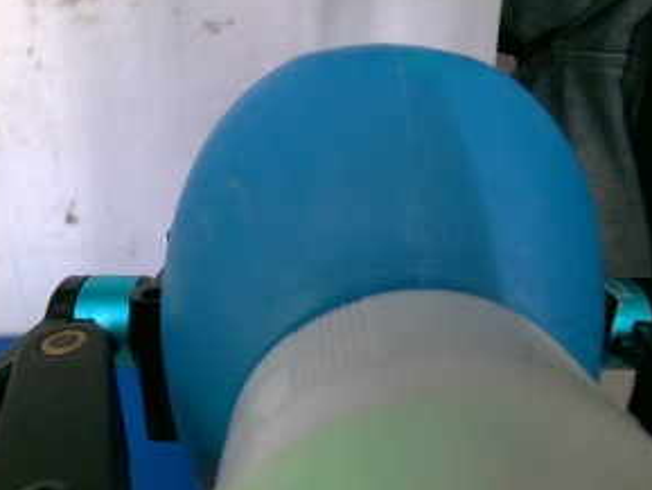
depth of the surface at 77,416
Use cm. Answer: 6.8 cm
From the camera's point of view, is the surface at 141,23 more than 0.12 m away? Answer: yes
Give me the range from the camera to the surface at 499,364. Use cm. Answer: 6.1 cm
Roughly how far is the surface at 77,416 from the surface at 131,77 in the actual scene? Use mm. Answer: 255 mm
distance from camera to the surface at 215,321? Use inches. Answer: 3.3 in
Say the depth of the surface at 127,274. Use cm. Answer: 32.0 cm
